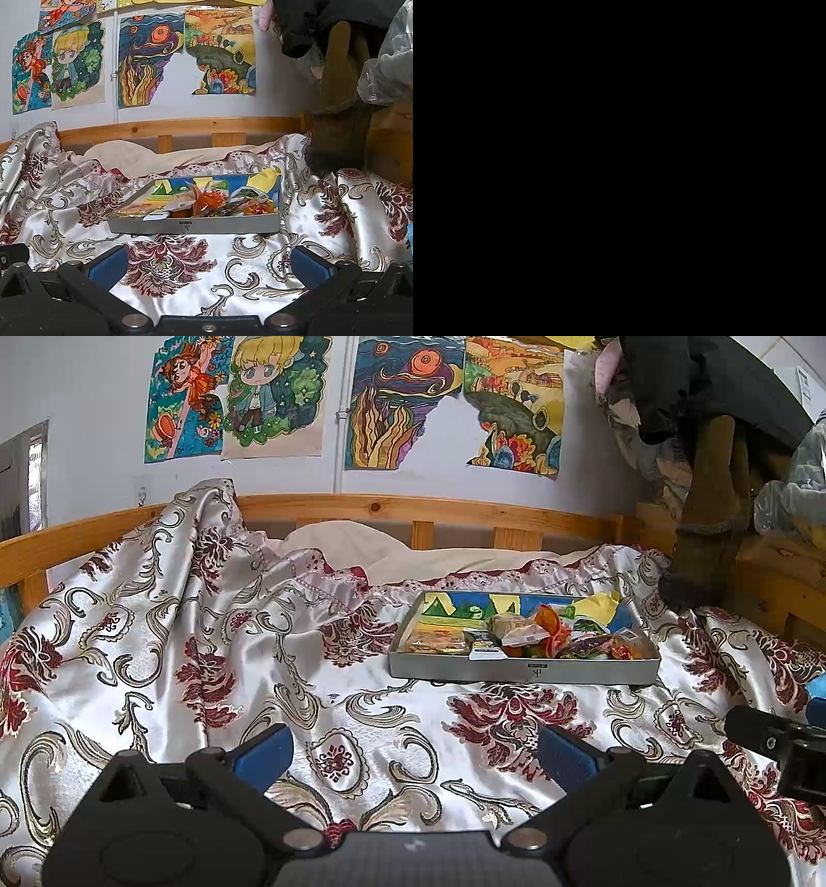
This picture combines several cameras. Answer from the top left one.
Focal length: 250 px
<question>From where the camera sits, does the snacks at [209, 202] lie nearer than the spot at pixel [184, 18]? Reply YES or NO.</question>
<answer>YES</answer>
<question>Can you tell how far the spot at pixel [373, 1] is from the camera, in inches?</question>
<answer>Approximately 15.3 in.</answer>
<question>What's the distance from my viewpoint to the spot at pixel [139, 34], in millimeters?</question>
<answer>858 mm, roughly.</answer>
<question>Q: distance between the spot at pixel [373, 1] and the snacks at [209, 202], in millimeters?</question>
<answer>Close to 605 mm.</answer>
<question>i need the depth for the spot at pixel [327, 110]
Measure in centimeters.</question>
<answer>It's about 47.4 cm away.</answer>
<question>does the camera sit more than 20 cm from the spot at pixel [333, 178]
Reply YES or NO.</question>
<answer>YES</answer>
